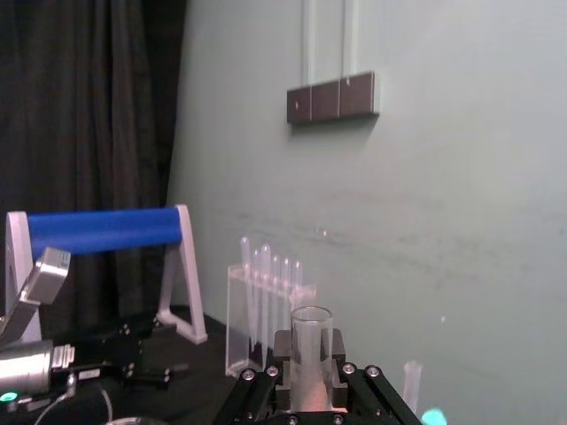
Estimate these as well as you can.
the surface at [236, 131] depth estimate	114.9cm
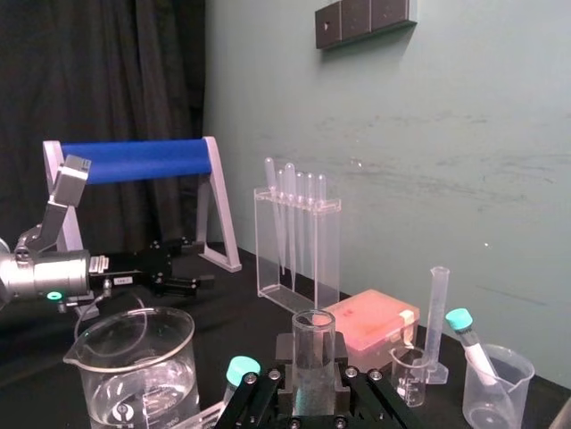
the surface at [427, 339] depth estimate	39.9cm
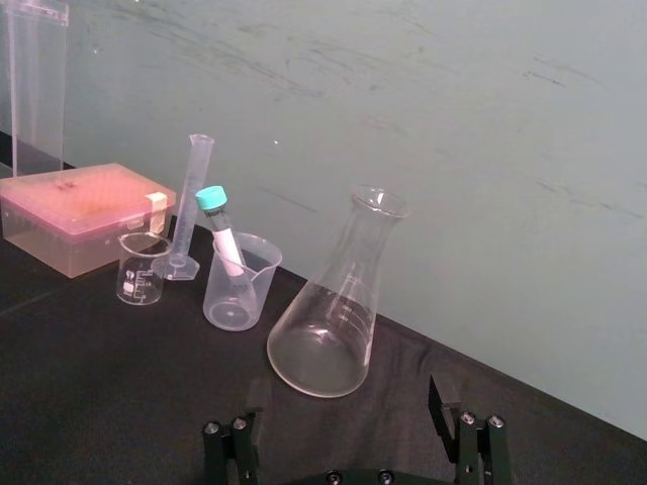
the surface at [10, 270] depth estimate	31.1cm
